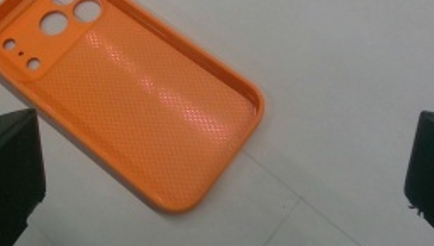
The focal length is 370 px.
Checking: how far is the orange phone case @ (119, 83) from my camera right now? [inches] No need to be exact. Write numbers in words. Answer: Eight inches.
Tell me the distance from the camera to the surface at (227, 99). [inches] No need to be exact. Write numbers in words. Answer: Eight inches.
does the camera sit more than 20 inches from the surface at (87, 107)
(Y/N) Answer: N.
Not the pixel distance, the real one: how far is the surface at (53, 202) from the orange phone case @ (119, 83)? [inches] No need to be exact. Write numbers in words. Answer: Three inches.
What distance is the surface at (80, 165) from the camera at? [inches] No need to be exact. Write numbers in words. Answer: Seven inches.
